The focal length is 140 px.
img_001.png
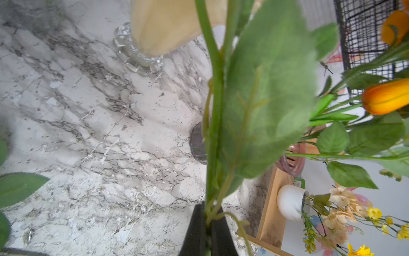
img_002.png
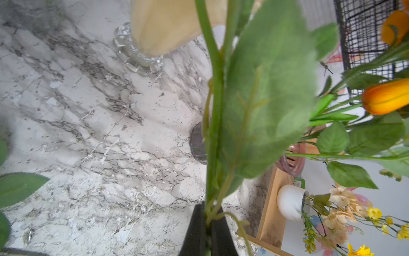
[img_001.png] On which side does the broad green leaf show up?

right

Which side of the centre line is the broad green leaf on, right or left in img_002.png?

right

